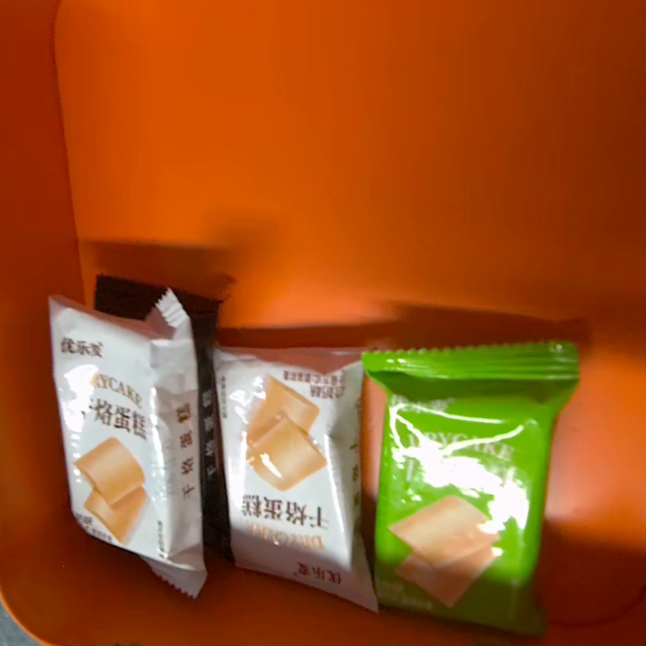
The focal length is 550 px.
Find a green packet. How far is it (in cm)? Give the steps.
Pixel: (478, 402)
Opposite edges: (471, 348), (484, 624)
Size in pixels = √((484 − 471)² + (624 − 348)²) = 276 px
Physical size ≈ 7.7 cm
Distance = focal length × physical size / size in pixels = 550 × 7.7 / 276 = 15.3 cm
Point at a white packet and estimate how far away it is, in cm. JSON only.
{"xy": [122, 361], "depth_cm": 15.9}
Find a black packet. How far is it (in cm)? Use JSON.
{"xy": [122, 300], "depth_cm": 18.6}
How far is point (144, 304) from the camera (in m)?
0.183
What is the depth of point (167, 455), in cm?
15.9
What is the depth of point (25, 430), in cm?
17.4
